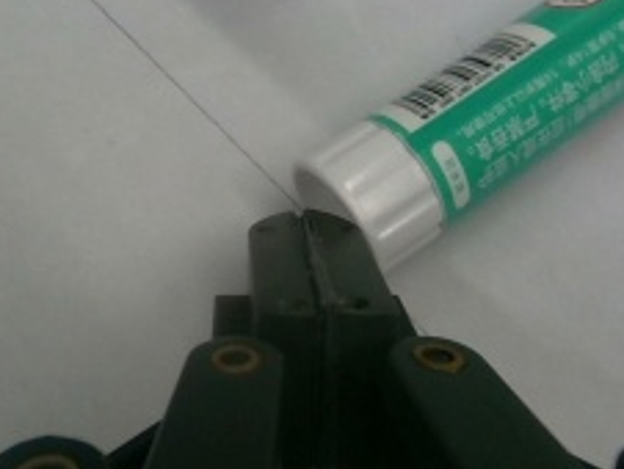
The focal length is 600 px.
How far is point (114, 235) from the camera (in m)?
0.12
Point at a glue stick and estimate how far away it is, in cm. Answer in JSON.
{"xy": [426, 158], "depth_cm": 10.5}
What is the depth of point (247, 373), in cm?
6.8
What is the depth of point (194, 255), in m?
0.12
